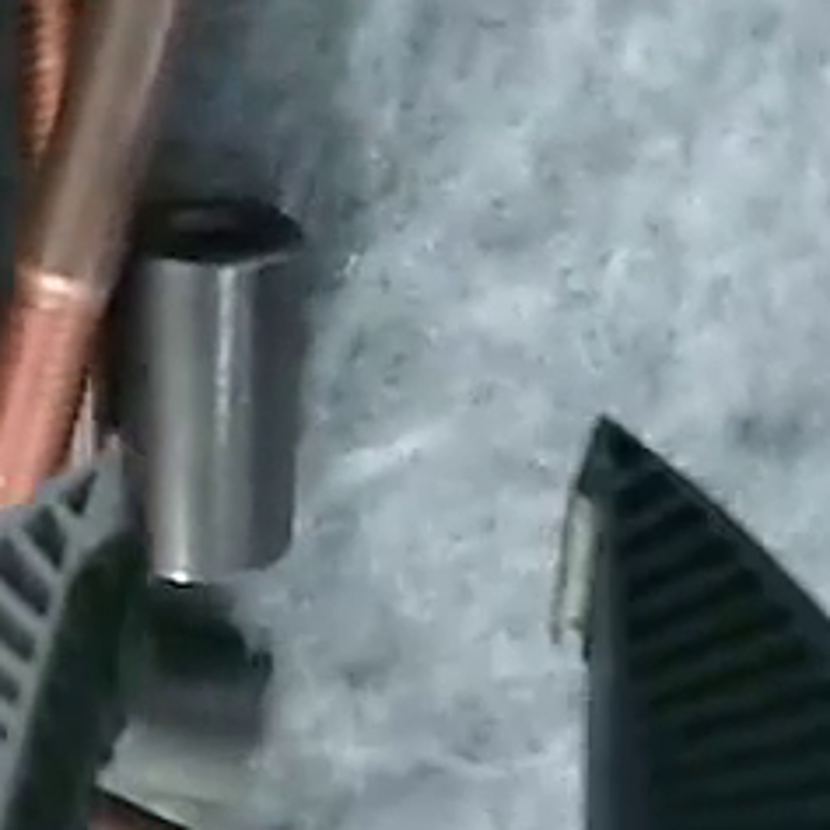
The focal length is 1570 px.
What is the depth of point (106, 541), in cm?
11.5
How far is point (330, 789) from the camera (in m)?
0.178
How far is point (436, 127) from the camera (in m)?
0.144
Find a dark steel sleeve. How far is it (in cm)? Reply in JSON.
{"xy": [211, 306], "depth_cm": 14.3}
